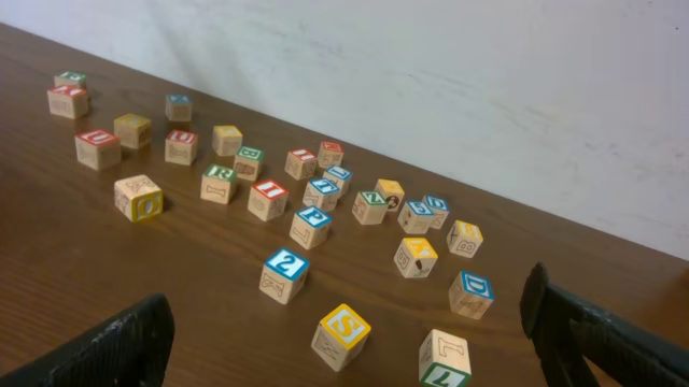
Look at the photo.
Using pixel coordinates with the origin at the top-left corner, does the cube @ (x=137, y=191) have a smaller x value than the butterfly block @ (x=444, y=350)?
yes

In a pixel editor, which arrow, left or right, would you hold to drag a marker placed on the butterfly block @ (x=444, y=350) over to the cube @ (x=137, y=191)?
left

